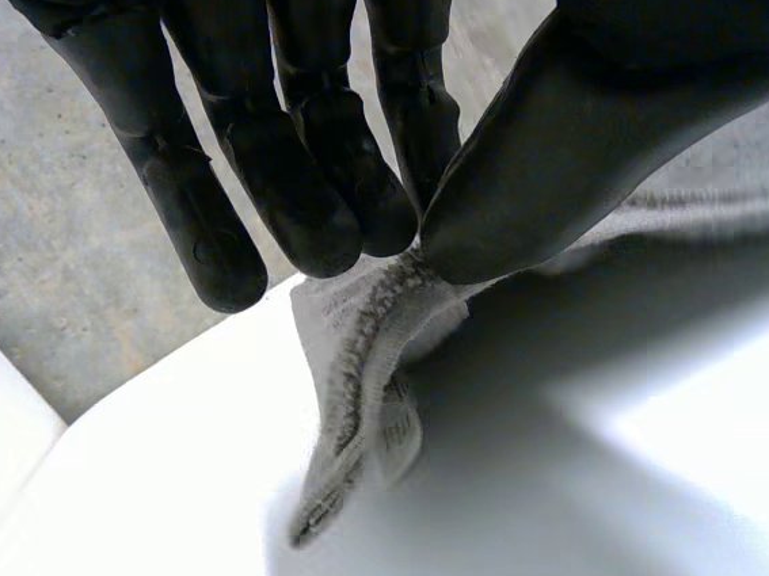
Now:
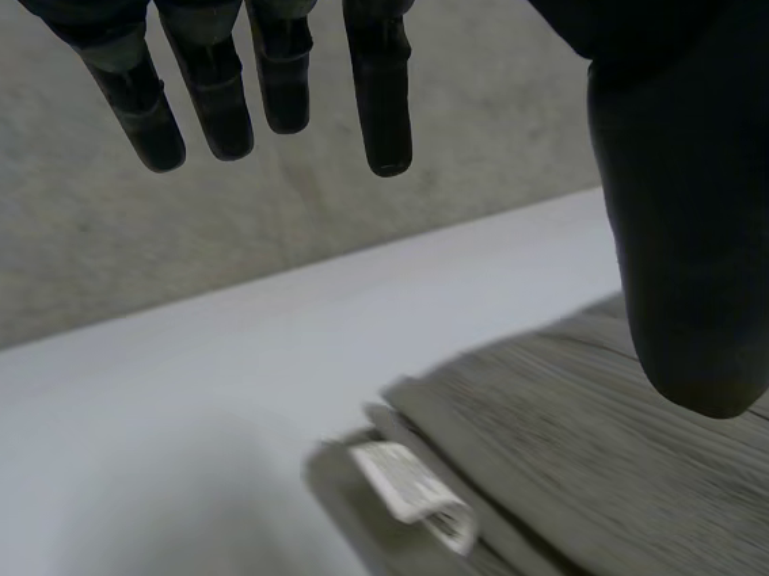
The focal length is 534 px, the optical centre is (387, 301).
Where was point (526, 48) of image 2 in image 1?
out of view
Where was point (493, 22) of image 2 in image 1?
out of view
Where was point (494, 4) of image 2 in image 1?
out of view
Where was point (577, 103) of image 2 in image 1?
out of view
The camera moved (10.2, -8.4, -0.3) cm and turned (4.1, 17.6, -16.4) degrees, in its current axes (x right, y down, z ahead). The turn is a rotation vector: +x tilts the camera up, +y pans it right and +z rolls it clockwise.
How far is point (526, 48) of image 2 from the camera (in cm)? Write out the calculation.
Same point in image 1: out of view, so can't triangulate
Depth by eye ≈ 75.9 cm
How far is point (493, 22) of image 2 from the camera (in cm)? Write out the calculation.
Same point in image 1: out of view, so can't triangulate
Depth by eye ≈ 71.9 cm
